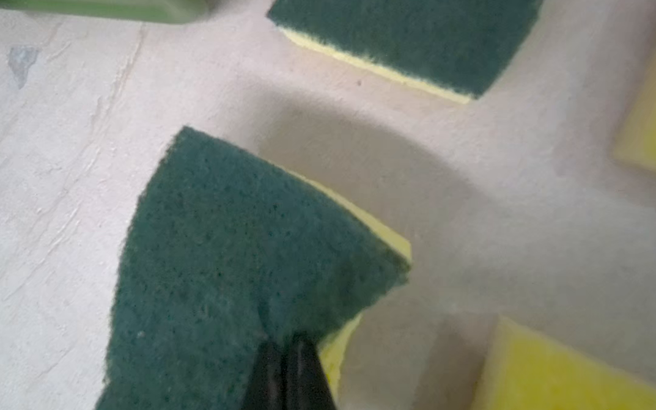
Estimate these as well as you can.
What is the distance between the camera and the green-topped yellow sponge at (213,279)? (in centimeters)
10.9 centimeters
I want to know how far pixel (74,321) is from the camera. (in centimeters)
15.8 centimeters
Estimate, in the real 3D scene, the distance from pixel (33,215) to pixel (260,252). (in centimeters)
11.7 centimeters
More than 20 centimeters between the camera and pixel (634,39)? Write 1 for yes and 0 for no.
0
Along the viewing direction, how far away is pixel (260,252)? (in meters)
0.109 meters
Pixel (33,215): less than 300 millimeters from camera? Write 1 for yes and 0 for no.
1
